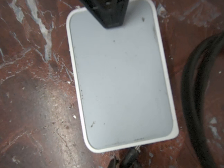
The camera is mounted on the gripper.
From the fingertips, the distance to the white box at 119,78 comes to 2.5 in.
